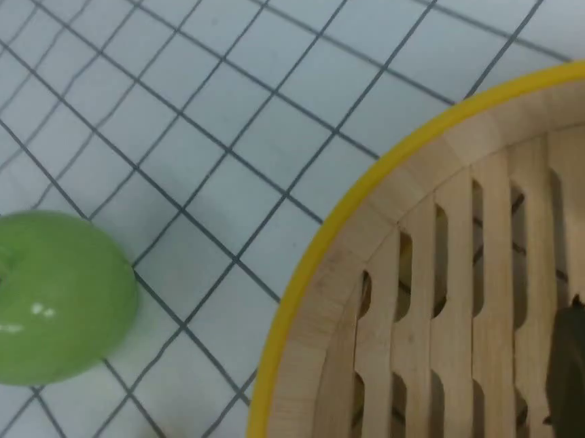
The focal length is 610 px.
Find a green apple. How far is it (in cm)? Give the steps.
Pixel: (37, 301)
Opposite edges: (37, 211), (37, 384)
Apparent span = 384 - 211 = 173 px
True span ≈ 7.8 cm
Depth = focal length · true span / apparent span = 610 · 7.8 / 173 = 27.5 cm
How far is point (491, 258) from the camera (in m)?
0.221
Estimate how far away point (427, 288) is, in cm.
22.6
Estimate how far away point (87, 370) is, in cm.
29.3
